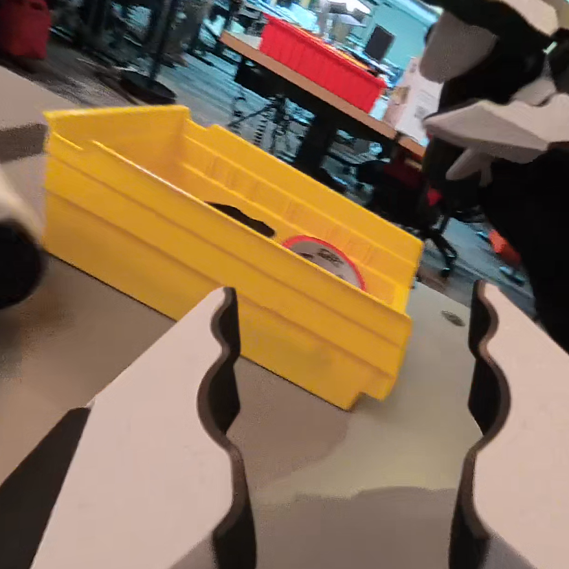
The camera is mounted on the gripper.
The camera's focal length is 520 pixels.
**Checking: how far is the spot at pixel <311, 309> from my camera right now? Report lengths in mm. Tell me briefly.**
The spot at pixel <311, 309> is at a depth of 374 millimetres.

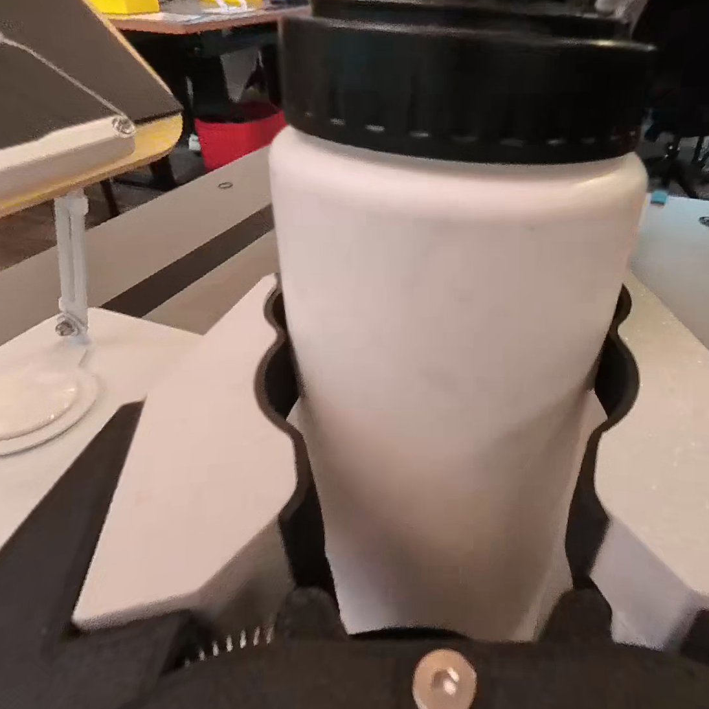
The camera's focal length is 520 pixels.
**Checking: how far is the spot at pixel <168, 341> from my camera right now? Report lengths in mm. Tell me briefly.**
The spot at pixel <168, 341> is at a depth of 460 millimetres.

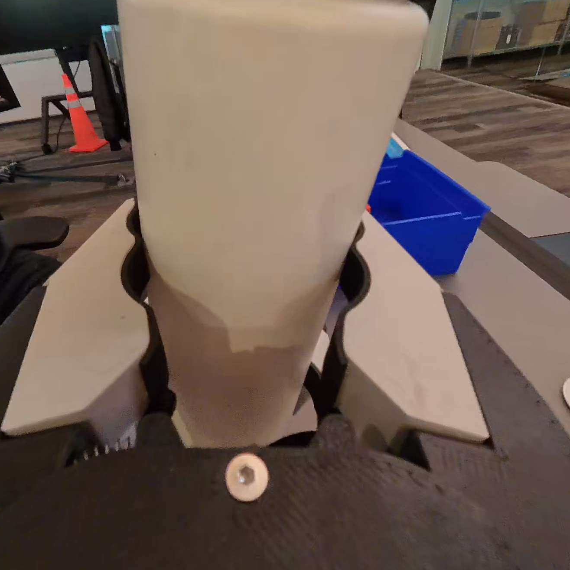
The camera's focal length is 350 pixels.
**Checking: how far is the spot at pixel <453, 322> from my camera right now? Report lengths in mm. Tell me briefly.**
The spot at pixel <453, 322> is at a depth of 87 millimetres.

